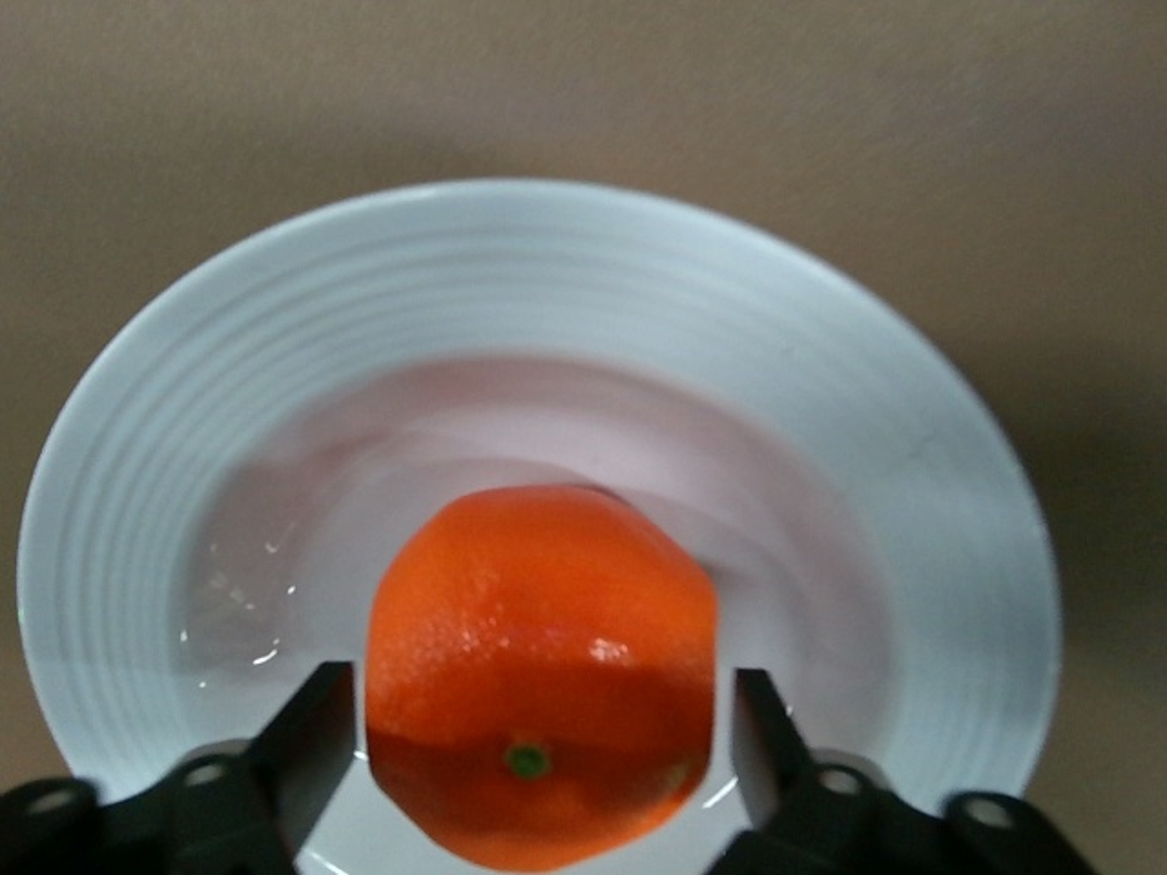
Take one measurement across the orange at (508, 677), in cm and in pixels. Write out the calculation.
Physical span: about 6.4 cm
Opposite edges: (367, 673), (713, 684)
Span in the image = sqrt((713 - 367)^2 + (684 - 673)^2) = 346 px
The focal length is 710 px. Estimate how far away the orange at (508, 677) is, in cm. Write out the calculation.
Distance from the camera = focal length * physical span / span in the image = 710 * 6.4 / 346 = 13.1 cm
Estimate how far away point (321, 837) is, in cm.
19.2
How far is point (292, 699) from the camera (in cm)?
13.5
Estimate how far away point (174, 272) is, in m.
0.148
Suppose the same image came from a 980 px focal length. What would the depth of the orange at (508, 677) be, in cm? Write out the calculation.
Distance from the camera = focal length * physical span / span in the image = 980 * 6.4 / 346 = 18.1 cm
